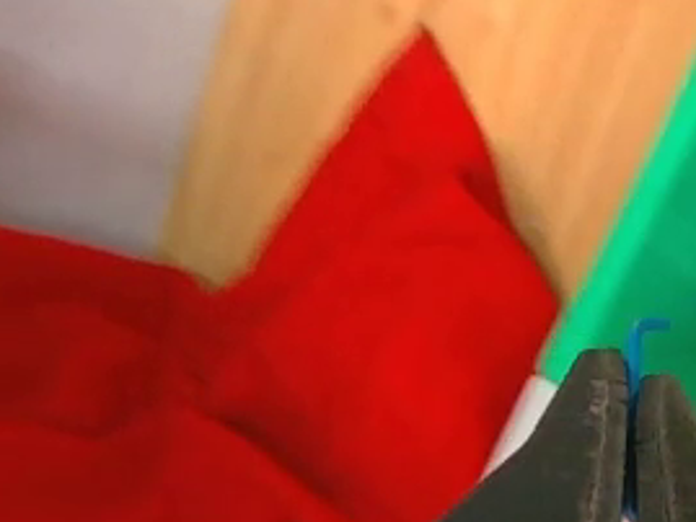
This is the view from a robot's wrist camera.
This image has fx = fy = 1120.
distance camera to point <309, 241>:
47.2 cm
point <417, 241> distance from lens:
41.6 cm
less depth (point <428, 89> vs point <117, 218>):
Point <428, 89>
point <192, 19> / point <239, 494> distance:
21.6 cm
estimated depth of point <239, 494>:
44.3 cm
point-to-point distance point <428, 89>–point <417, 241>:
6.5 cm
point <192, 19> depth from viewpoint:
53.0 cm
